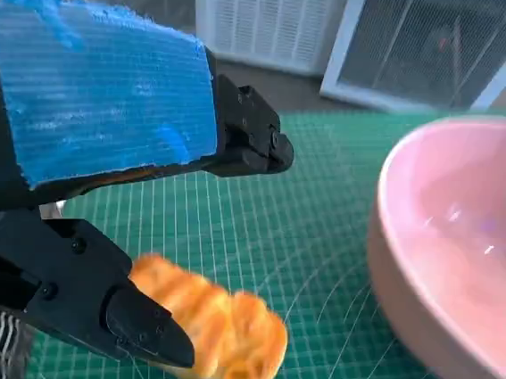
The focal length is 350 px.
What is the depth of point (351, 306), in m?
0.257
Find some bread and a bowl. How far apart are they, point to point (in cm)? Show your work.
Bread: at (239, 338), depth ≈ 17.6 cm
Bowl: at (437, 236), depth ≈ 27.8 cm
Offset in the image plane ≈ 17.0 cm
Depth offset = 27.8 − 17.6 = 10.2 cm
Total distance = √(offset in the image plane² + depth offset²) = √(17.0² + 10.2²) = 19.8 cm
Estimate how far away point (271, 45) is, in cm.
143.0
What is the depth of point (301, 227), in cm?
29.8
